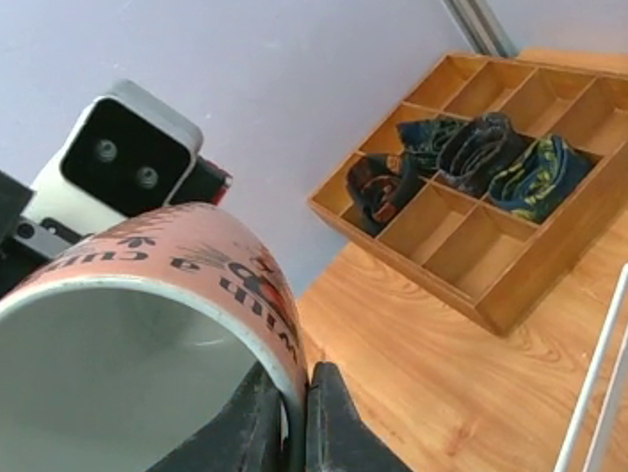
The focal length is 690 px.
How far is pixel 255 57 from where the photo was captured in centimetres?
78.8

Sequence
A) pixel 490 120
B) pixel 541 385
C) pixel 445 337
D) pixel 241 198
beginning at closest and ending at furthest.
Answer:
pixel 541 385 < pixel 445 337 < pixel 490 120 < pixel 241 198

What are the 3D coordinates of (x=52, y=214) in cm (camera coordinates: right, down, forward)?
(-8.9, -0.7, 23.9)

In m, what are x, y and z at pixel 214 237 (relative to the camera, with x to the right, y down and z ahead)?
(-0.021, 0.001, 0.151)

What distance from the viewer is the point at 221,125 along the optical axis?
79.2cm

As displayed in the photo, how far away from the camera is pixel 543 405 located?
0.52 m

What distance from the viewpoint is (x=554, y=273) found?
1.923ft

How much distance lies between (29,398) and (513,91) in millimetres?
729

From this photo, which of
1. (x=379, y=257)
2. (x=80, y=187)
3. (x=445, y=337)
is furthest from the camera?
(x=379, y=257)

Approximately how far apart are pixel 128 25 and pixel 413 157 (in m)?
0.32

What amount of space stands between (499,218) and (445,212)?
101mm

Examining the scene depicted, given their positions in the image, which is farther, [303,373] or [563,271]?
[563,271]

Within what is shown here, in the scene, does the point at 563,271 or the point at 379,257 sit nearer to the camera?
the point at 563,271

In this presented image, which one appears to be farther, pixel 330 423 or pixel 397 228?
pixel 397 228

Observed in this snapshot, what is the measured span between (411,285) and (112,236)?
1.911ft

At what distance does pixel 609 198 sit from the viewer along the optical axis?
587 millimetres

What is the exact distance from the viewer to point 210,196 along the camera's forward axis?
27.4cm

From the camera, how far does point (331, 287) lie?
79.3 cm

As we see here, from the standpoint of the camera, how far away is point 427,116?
82.5cm

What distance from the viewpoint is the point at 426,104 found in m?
0.87

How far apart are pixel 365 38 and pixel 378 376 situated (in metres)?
0.41

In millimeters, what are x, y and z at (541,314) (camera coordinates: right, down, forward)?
(192, 66, 576)

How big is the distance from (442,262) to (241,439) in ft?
1.87
